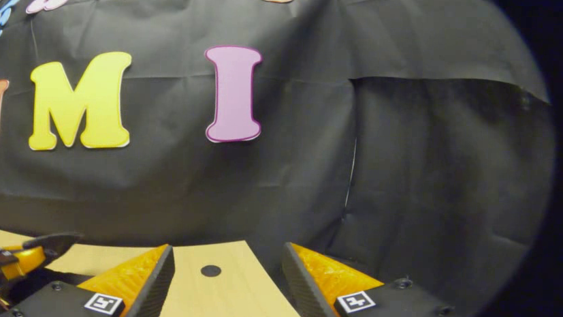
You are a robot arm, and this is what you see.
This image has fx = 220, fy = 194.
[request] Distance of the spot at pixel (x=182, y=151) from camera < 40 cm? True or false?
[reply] False
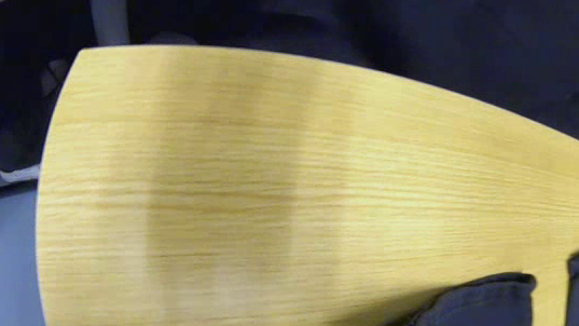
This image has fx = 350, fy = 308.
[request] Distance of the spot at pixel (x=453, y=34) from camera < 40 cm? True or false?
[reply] False
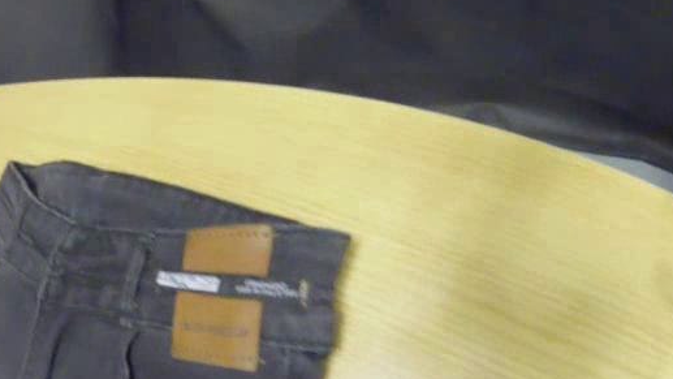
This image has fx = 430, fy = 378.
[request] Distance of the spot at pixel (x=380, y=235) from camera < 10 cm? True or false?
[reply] False
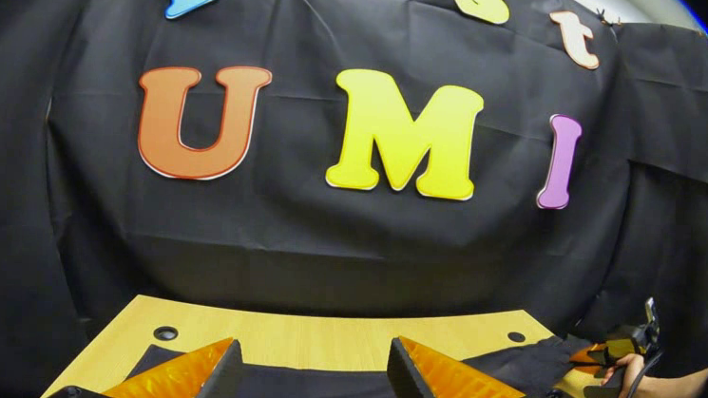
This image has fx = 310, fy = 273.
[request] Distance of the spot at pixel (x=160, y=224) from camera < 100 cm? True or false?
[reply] True
